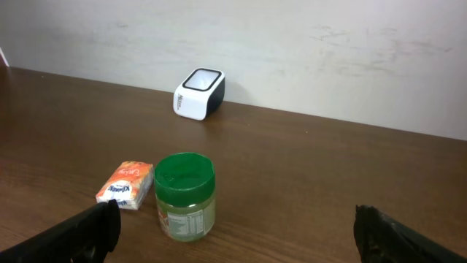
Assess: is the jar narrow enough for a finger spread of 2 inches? No
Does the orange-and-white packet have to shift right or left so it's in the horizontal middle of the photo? right
